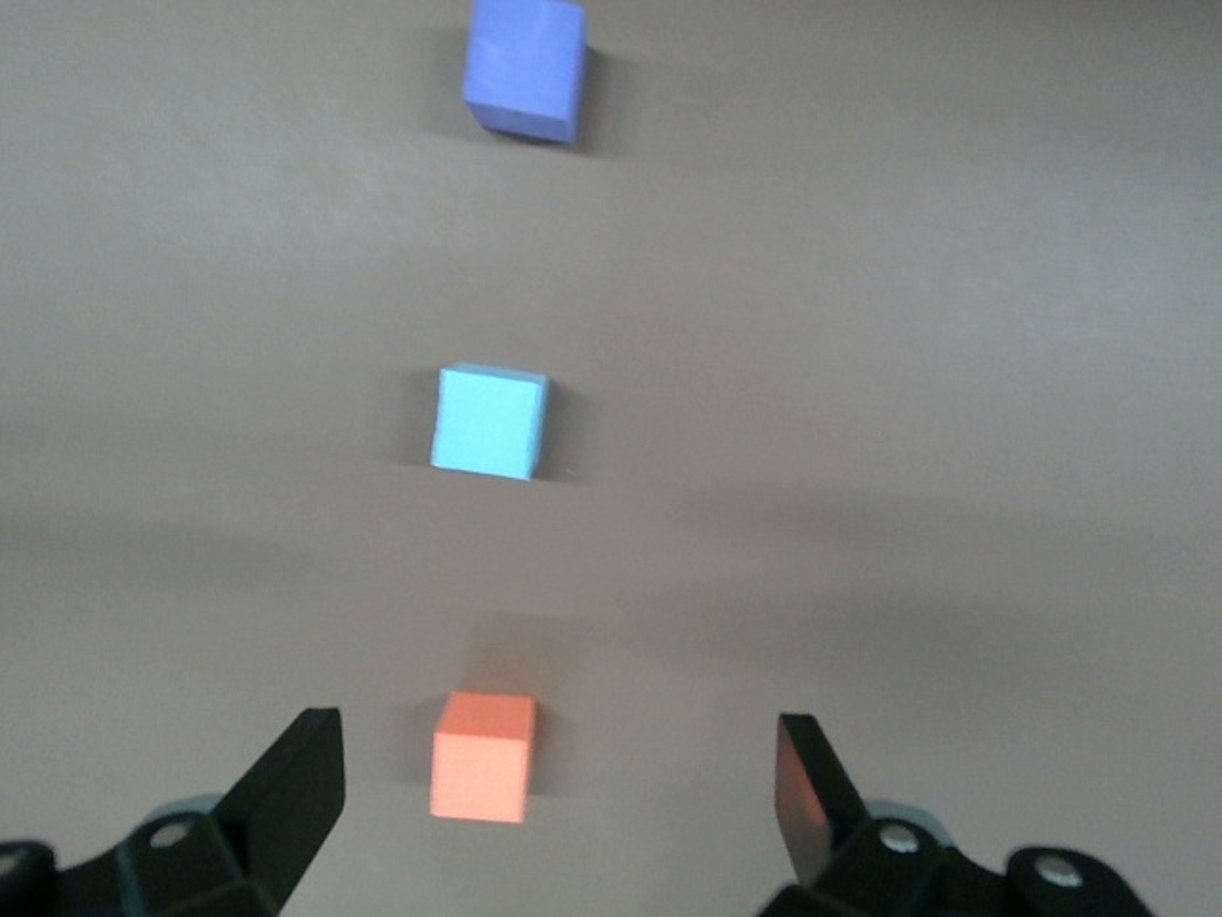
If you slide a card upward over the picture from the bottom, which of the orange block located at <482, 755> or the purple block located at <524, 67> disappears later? The purple block.
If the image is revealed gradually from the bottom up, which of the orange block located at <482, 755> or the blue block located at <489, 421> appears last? The blue block.
